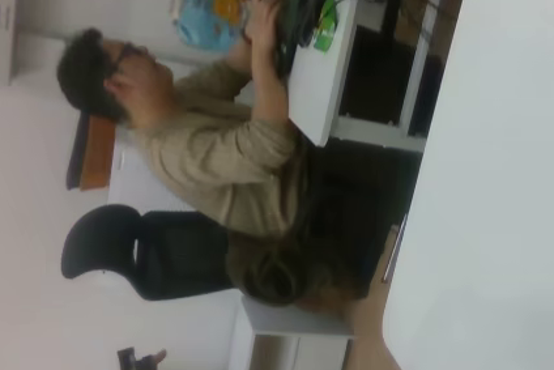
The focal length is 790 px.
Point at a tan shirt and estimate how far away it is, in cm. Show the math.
Position in the image: (234, 166)
Endpoints: (182, 107), (293, 219)
Apparent size = sqrt((293 - 182)^2 + (219 - 107)^2) = 158 px
True size ≈ 37.0 cm
Depth = focal length * true size / apparent size = 790 * 37.0 / 158 = 185.0 cm
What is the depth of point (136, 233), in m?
2.150
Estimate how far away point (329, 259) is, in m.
1.956
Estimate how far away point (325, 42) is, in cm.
158.2
